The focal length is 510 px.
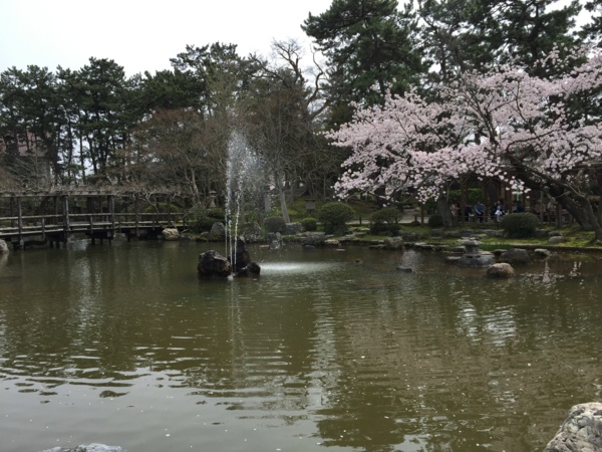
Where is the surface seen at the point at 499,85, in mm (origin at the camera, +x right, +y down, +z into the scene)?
(7077, -4999, 18156)

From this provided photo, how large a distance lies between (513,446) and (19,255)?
2413 centimetres

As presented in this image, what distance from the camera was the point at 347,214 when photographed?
2750 centimetres

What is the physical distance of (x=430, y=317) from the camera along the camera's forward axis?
31.1ft

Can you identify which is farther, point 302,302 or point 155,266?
point 155,266

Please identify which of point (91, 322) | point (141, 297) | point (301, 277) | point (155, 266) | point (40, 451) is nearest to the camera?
point (40, 451)

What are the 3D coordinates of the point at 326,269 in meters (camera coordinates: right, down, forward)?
(0.83, 1.41, 16.42)

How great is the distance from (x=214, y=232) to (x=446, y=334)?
22.9 m

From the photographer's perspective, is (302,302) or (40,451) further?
(302,302)

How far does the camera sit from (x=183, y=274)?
15.9 m

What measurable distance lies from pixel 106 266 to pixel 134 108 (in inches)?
1097

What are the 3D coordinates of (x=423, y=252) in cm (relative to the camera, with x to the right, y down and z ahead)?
(506, 109, 2092)

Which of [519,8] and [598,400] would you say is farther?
[519,8]

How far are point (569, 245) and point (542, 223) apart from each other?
5.46 m

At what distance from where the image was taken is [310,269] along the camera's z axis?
16531 millimetres

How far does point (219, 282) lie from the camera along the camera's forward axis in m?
14.0

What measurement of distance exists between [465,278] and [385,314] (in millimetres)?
4986

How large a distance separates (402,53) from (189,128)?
588 inches

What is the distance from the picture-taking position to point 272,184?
32.9 m

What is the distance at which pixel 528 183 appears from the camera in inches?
678

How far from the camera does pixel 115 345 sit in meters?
8.05

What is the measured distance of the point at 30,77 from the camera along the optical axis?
44.8 metres

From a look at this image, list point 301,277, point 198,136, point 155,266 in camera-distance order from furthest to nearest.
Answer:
point 198,136
point 155,266
point 301,277
